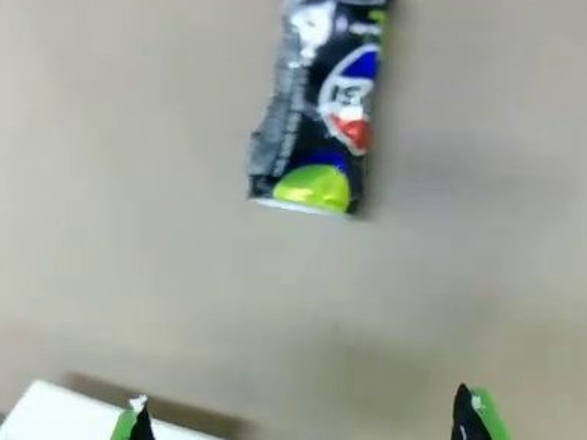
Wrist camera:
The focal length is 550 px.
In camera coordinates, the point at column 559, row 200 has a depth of 23.6 cm.
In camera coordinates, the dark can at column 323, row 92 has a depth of 22.8 cm.
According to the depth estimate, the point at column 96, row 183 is 30.8 cm from the camera.
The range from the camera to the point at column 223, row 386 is 28.1 cm.
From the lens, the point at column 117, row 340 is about 30.1 cm away.
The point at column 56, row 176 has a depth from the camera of 31.7 cm.
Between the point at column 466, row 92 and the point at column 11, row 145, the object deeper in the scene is the point at column 11, row 145.
